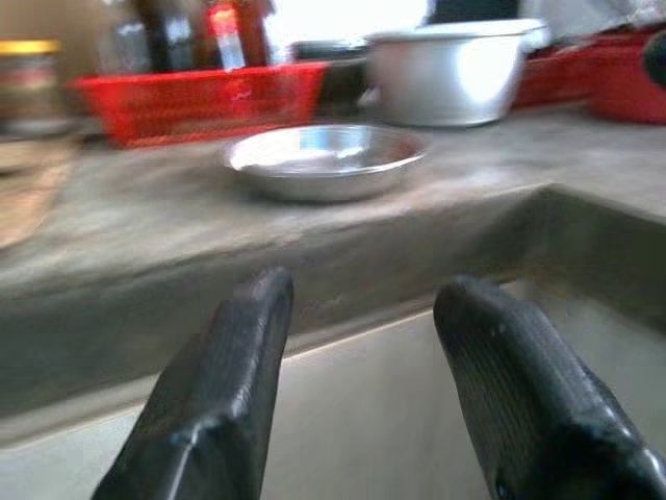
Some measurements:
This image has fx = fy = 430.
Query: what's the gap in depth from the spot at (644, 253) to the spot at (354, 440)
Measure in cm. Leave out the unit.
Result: 7.9
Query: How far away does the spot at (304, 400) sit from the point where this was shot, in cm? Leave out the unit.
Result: 31.6
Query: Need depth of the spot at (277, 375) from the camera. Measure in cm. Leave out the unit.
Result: 7.8
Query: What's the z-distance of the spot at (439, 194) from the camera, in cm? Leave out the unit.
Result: 31.9
